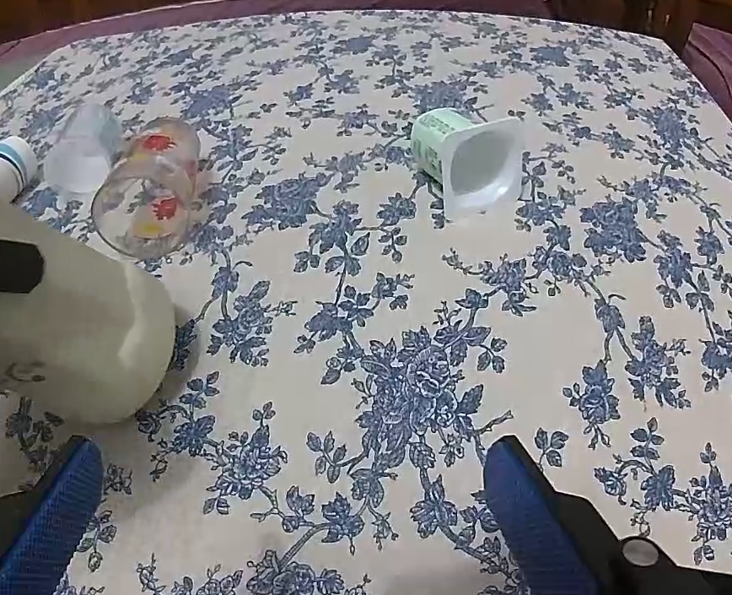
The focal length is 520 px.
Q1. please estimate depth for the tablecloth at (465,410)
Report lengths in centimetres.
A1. 24 cm.

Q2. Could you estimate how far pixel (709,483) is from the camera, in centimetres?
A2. Roughly 20 cm.

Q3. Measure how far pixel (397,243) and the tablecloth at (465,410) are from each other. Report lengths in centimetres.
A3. Straight line: 12 cm.

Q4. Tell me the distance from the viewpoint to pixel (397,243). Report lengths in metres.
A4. I'd estimate 0.32 m.

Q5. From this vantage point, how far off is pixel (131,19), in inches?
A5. It's roughly 47 in from the lens.

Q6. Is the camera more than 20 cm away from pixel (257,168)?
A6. Yep.

